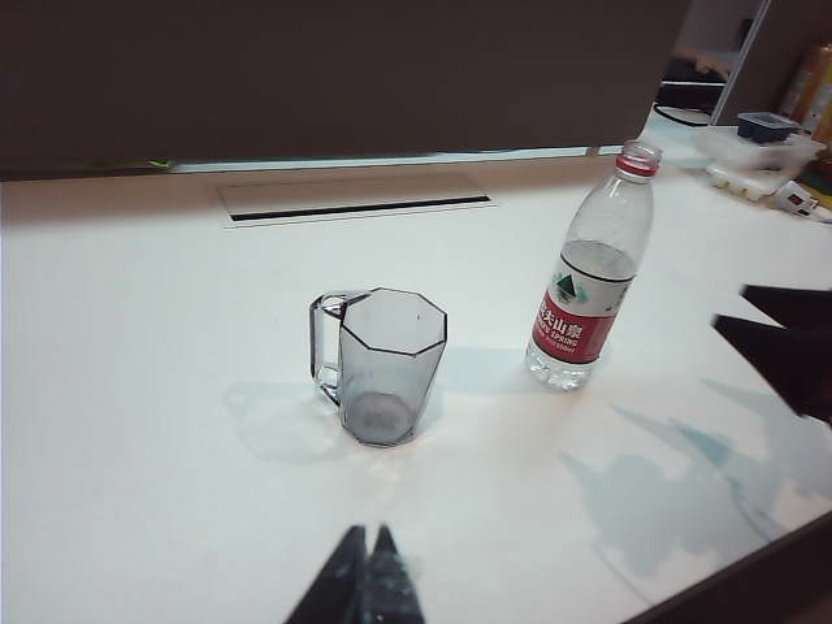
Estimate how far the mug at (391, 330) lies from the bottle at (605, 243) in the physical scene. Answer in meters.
About 0.182 meters.

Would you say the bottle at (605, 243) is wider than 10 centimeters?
Nope.

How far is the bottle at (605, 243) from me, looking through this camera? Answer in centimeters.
About 46.6 centimeters.

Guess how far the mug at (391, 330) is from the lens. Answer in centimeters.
About 46.8 centimeters.

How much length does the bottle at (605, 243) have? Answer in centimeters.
About 22.9 centimeters.

